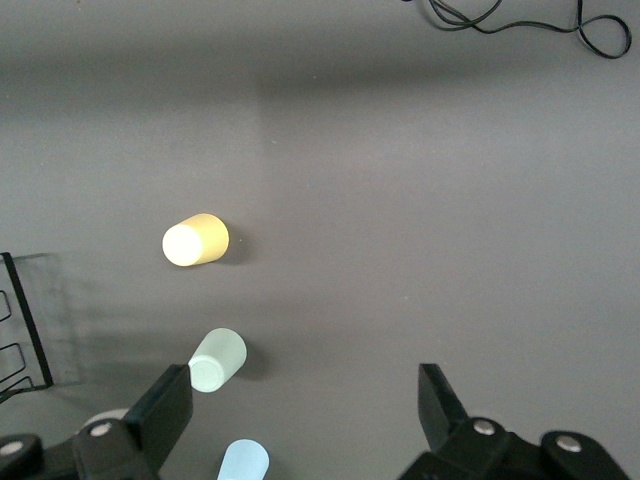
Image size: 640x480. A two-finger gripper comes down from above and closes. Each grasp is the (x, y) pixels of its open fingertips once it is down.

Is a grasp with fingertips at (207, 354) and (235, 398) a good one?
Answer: No

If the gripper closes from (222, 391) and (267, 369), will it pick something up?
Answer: No

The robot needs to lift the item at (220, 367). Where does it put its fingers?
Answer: [[191, 348], [235, 379]]

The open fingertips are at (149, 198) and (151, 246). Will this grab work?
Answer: No

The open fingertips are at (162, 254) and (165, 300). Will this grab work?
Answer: No

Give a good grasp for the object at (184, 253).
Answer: [[183, 213], [205, 269]]

